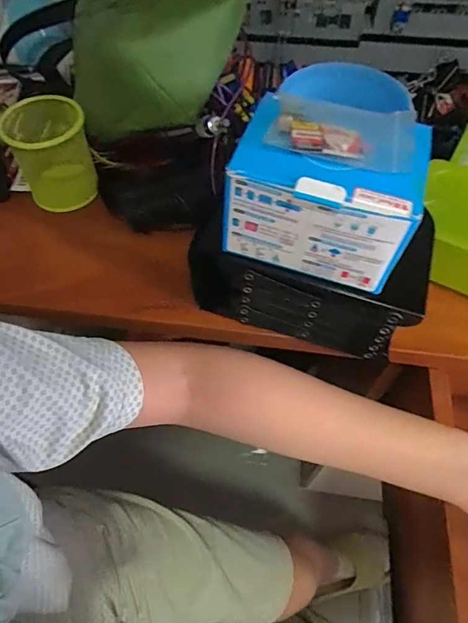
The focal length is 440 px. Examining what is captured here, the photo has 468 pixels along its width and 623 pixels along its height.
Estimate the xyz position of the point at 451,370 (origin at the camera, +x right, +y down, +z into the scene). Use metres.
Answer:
(0.215, 0.058, 0.447)

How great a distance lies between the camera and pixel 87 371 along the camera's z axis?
27.0 cm

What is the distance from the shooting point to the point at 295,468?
1108 millimetres

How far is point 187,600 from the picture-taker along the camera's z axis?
0.546 m

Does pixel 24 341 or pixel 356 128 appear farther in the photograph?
pixel 356 128

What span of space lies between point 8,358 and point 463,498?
0.312m

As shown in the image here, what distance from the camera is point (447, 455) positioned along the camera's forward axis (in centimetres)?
31.3

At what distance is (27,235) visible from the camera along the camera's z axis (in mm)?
514

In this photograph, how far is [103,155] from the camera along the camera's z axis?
520 mm

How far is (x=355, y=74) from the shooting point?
17.75 inches

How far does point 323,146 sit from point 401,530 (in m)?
0.447

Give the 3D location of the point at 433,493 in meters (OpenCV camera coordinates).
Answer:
(0.141, 0.129, 0.321)

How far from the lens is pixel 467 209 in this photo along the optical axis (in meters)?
0.422

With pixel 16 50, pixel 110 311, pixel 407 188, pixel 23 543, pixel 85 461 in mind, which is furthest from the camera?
pixel 85 461

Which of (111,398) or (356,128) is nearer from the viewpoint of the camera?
(111,398)

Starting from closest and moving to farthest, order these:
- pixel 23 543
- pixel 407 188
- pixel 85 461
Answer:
pixel 23 543
pixel 407 188
pixel 85 461

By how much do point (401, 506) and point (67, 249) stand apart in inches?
19.42

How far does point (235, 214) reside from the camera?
331 mm

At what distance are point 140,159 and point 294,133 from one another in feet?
0.877

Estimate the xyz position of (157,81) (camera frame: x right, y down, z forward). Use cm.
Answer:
(-7.2, -21.6, 40.4)

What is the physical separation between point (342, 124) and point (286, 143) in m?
0.046

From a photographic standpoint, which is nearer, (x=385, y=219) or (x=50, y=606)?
(x=385, y=219)

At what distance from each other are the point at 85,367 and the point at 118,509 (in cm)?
37.9
